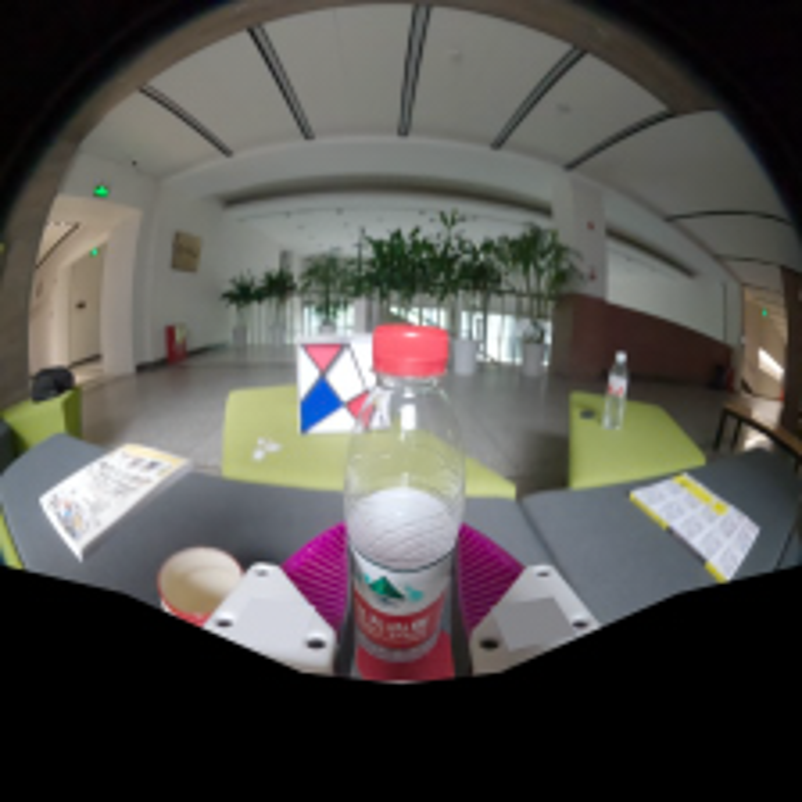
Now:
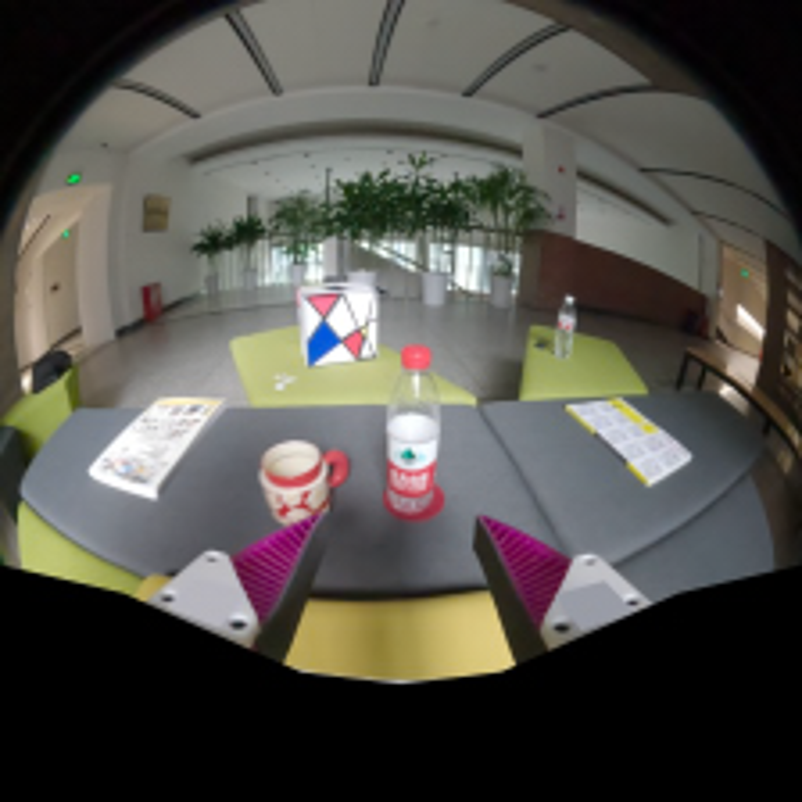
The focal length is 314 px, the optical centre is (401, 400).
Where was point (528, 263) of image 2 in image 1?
[560, 328]
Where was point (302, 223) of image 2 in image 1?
[334, 283]
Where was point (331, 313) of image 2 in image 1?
[332, 368]
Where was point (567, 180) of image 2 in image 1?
[597, 237]
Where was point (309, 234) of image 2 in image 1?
[341, 295]
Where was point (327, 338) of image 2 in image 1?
[326, 399]
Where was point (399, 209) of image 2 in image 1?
[429, 270]
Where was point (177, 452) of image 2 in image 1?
[114, 514]
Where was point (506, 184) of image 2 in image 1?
[538, 243]
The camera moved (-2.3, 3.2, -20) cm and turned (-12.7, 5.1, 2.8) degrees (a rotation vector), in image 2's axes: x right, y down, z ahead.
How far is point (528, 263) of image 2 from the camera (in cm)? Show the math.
Match in image 1: (560, 328)
Lens distortion: too large to triangulate
Depth ≈ 403.7 cm
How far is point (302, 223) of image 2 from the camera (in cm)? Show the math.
Match in image 1: (334, 283)
Lens distortion: too large to triangulate
Depth ≈ 509.3 cm
